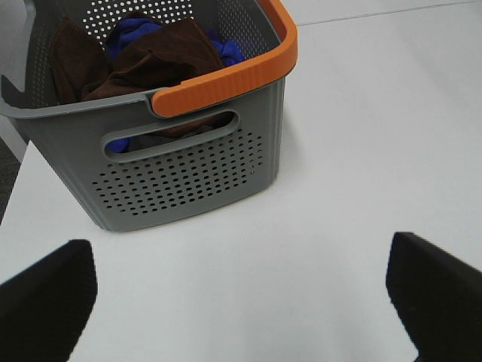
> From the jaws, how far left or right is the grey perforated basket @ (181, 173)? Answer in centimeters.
5.4 cm to the left.
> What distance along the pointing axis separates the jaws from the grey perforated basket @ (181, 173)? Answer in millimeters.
238 mm.
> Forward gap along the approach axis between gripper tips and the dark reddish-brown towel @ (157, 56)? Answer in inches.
14.6 in.
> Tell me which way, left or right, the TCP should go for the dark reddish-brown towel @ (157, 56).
Left.
